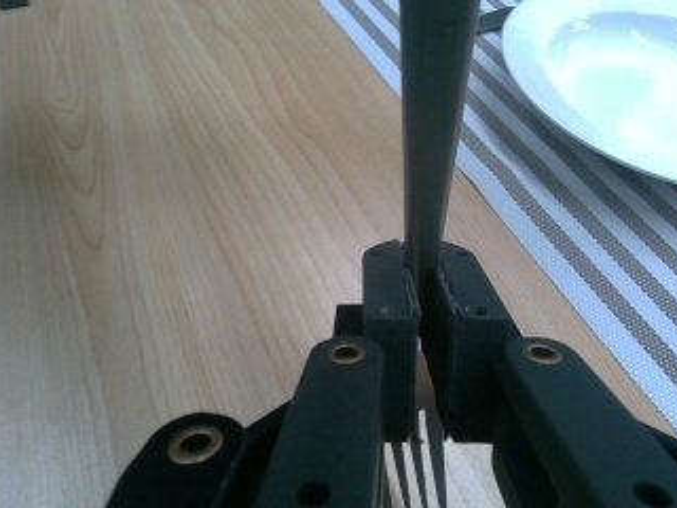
### As seen in the photo, which lies farther from the camera: point (108, 426) or the white plate near (667, 96)? Answer in a sentence.
Of point (108, 426) and the white plate near (667, 96), the camera is farther from the white plate near (667, 96).

### How far into the scene is point (540, 386), counting from the camera, in mm? Answer in a sentence.
The estimated depth of point (540, 386) from the camera is 62 mm.

### When you look at this picture and think about how far things are from the camera, which would you say is nearer, point (125, 358) or point (375, 295)? Answer in a sentence.
In the comparison between point (125, 358) and point (375, 295), the closer to the camera is point (375, 295).

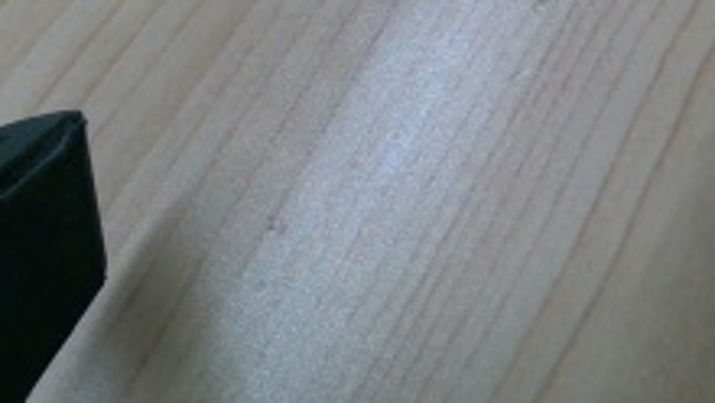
### How far into the scene is the desk near (492, 1), counting from the camera, in mm? Answer in a sentence.
The estimated depth of the desk near (492, 1) from the camera is 116 mm.

### When you look at this picture and think about how far things are from the camera, which would you say is nearer, point (580, 297) or point (1, 121)? Answer in a sentence.
In the comparison between point (580, 297) and point (1, 121), the closer to the camera is point (580, 297).

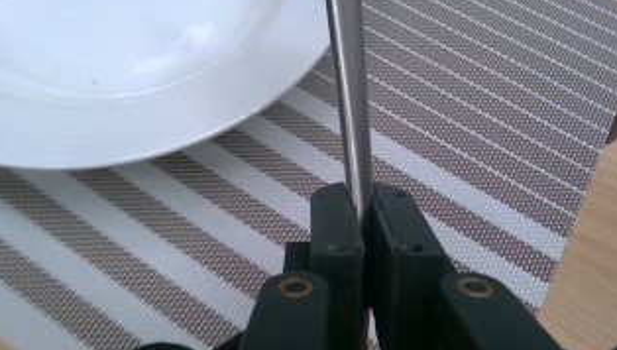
### How far into the scene is point (114, 323), counting from the camera, in mm? Answer in a sentence.
The estimated depth of point (114, 323) from the camera is 155 mm.

### When you look at this picture and think about how far things are from the camera, which would you say is nearer, point (264, 42) or point (447, 303)? Answer in a sentence.
In the comparison between point (264, 42) and point (447, 303), the closer to the camera is point (447, 303).

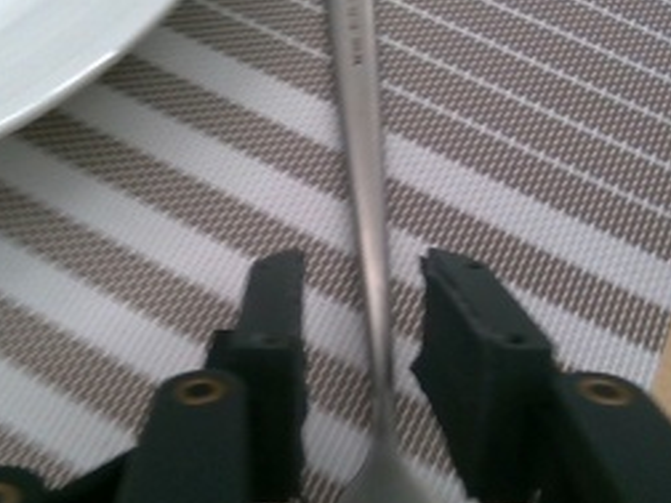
### How far into the scene is point (366, 435), counting from the camera, in mm? Answer in a sentence.
The estimated depth of point (366, 435) from the camera is 122 mm.

### When you look at this picture and think about how far things are from the camera, which would you say is nearer, point (14, 94) or point (635, 278)? Answer in a sentence.
In the comparison between point (14, 94) and point (635, 278), the closer to the camera is point (14, 94).

